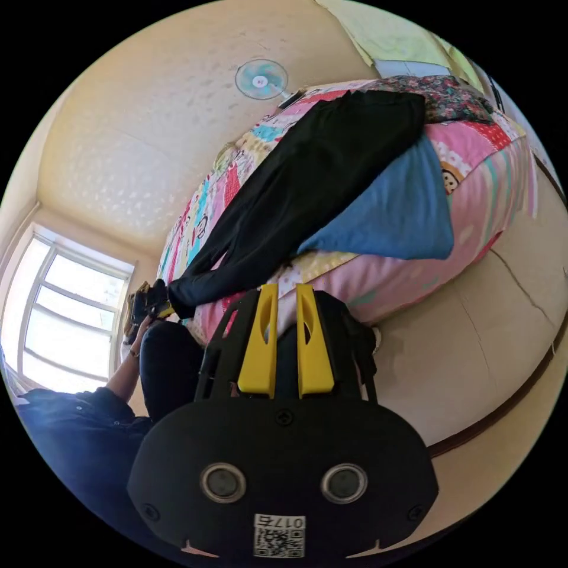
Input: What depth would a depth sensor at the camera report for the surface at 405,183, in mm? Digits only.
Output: 145
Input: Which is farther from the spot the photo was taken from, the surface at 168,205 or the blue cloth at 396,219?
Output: surface at 168,205
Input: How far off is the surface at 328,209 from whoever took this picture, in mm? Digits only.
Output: 214
